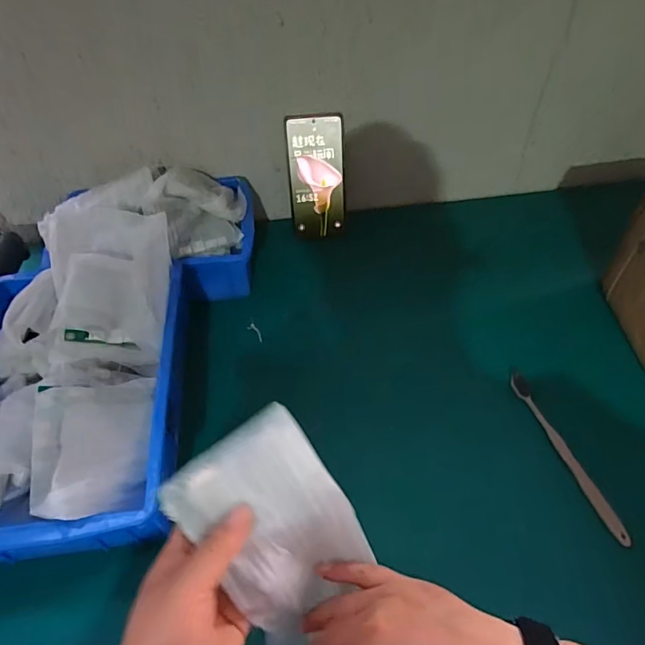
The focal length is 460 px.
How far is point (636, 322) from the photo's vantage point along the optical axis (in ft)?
1.649

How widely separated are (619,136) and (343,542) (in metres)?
0.697

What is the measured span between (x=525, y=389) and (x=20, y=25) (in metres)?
0.652

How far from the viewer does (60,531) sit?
12.99 inches

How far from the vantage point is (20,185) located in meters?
0.605

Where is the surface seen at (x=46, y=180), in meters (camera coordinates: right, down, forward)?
(-0.363, -0.186, 0.604)

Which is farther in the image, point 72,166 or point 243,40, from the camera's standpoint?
point 72,166

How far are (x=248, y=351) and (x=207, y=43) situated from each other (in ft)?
1.139

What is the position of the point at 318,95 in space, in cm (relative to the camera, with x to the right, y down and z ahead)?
(-0.5, -28.0, 56.8)

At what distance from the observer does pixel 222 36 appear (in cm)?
50.7

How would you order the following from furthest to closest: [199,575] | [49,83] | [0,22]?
[49,83] > [0,22] > [199,575]

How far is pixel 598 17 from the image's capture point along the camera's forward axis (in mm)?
546

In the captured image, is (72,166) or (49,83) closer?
(49,83)

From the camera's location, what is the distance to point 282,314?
571 millimetres

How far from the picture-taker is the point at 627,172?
2.192 ft

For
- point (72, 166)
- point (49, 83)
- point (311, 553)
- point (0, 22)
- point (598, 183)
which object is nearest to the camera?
point (311, 553)

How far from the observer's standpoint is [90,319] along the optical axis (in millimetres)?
422

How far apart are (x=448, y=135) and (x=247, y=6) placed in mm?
307

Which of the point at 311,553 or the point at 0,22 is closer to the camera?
the point at 311,553

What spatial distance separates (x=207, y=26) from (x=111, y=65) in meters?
0.120

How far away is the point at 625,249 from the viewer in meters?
0.523

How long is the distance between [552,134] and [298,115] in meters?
0.368

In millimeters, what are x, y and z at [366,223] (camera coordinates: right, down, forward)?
(66, -148, 686)
